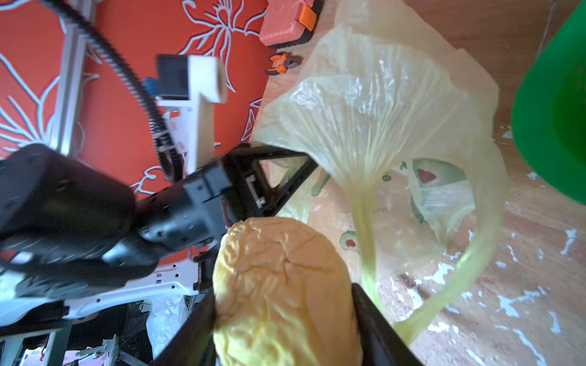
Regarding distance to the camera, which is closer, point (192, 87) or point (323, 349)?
point (323, 349)

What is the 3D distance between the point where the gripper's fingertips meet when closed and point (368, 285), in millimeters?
75

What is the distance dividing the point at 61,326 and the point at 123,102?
0.449 meters

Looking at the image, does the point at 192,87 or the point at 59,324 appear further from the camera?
the point at 59,324

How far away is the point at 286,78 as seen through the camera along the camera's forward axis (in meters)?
0.556

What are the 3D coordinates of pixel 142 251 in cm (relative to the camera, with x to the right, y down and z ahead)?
(-13.0, 6.1, 18.4)

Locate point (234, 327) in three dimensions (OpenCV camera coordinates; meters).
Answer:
(-0.019, 0.050, 0.073)

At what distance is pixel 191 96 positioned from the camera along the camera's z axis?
0.552 ft

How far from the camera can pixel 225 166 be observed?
156 millimetres

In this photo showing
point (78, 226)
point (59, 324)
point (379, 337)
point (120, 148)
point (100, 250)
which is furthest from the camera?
point (120, 148)

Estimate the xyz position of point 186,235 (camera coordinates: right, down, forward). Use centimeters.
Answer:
(-9.0, 4.7, 18.4)

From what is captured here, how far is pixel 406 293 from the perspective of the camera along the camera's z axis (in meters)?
0.258

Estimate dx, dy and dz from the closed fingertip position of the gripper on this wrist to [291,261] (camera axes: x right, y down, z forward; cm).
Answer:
(0.1, -2.0, -1.3)

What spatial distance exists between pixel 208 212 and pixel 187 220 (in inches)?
1.10

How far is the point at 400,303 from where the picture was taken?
26.1cm

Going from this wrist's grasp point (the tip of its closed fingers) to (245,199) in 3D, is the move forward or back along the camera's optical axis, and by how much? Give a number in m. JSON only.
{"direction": "forward", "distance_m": 0.070}

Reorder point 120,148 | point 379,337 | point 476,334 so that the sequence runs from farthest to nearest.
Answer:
point 120,148
point 476,334
point 379,337

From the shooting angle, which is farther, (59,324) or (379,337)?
(59,324)

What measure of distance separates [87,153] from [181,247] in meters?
0.526

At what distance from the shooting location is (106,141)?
1.726ft

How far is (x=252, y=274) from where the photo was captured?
0.081 m

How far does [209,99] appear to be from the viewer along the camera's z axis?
17.4cm

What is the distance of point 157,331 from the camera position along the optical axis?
0.651m

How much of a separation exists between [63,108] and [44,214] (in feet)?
1.669

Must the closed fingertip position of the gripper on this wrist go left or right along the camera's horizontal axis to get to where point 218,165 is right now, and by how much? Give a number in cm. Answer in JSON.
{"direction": "left", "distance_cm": 5.2}

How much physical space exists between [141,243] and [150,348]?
1204 millimetres

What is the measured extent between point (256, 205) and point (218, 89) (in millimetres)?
95
